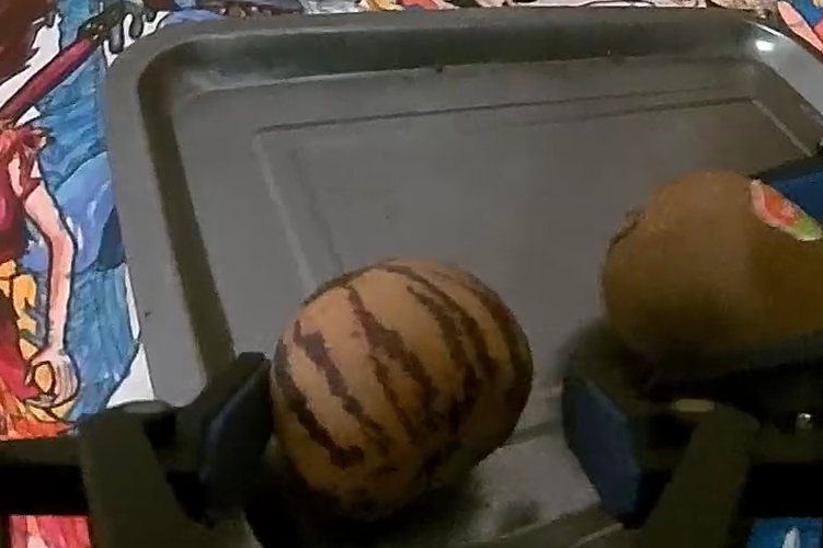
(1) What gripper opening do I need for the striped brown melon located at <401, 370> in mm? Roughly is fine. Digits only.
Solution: 51
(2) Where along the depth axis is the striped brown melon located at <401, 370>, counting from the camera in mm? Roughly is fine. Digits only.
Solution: 138
